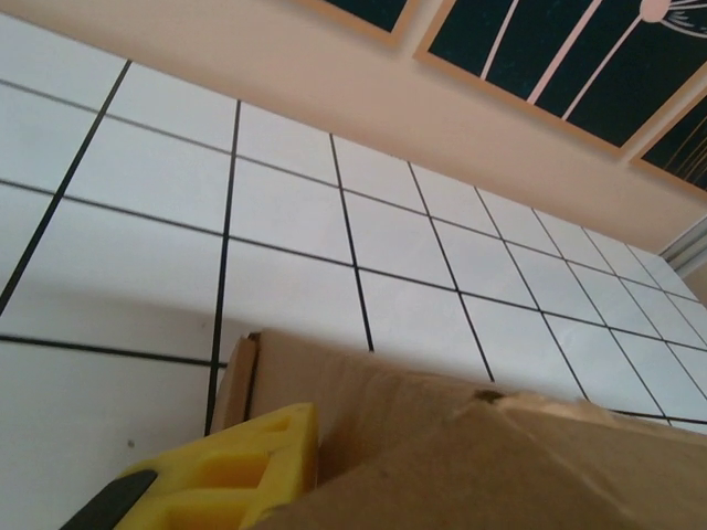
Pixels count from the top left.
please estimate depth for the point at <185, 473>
6.4 centimeters
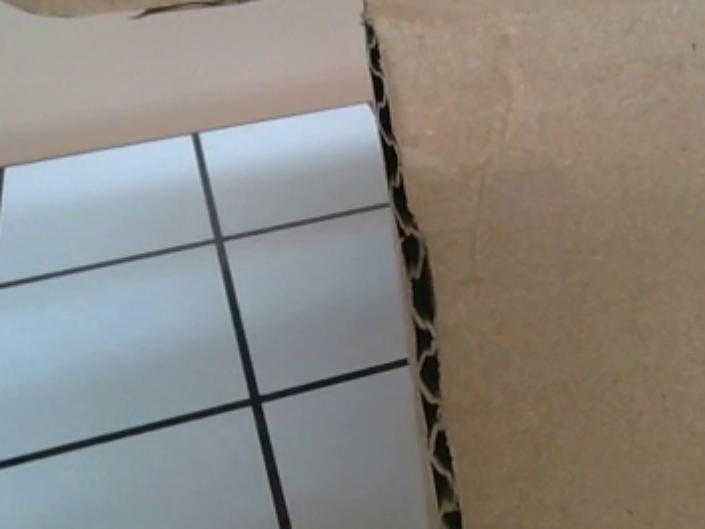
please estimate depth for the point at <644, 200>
10.4 centimeters
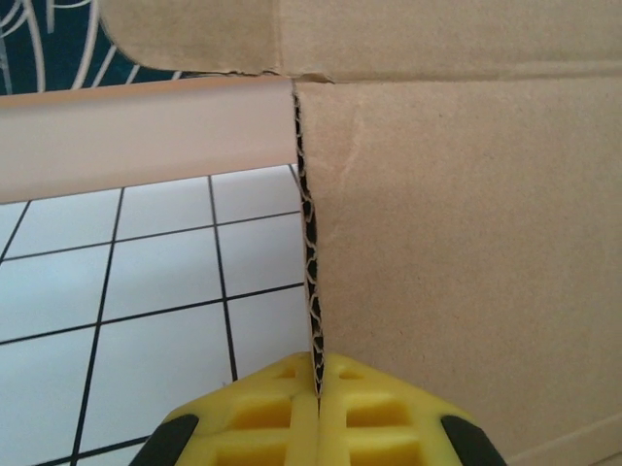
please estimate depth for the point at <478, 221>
11.3 centimeters
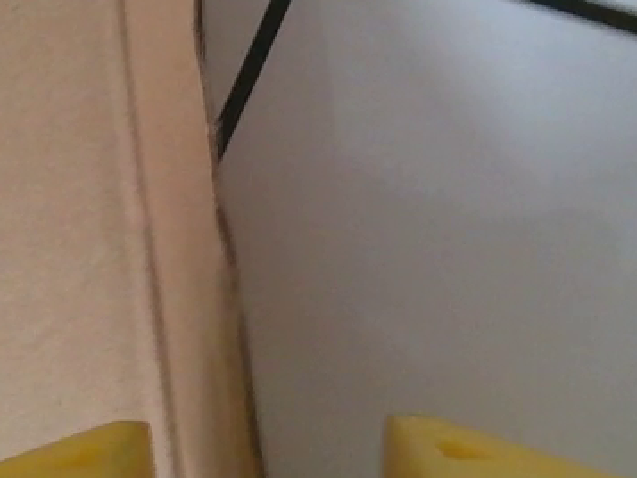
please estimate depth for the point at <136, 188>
12.8 centimeters
